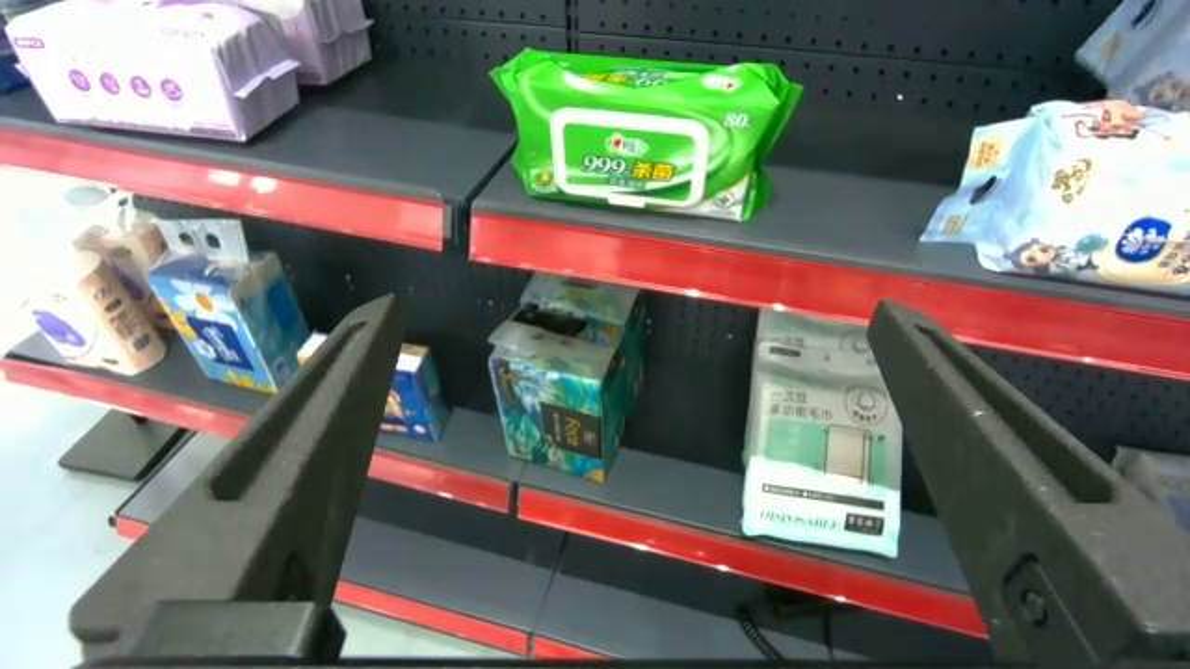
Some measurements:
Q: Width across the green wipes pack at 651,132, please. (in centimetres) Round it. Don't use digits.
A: eleven centimetres
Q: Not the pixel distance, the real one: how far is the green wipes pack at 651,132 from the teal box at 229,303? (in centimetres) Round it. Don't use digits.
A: fifty-seven centimetres
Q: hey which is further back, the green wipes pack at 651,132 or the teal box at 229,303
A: the teal box
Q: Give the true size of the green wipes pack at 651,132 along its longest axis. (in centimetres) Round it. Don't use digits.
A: nineteen centimetres
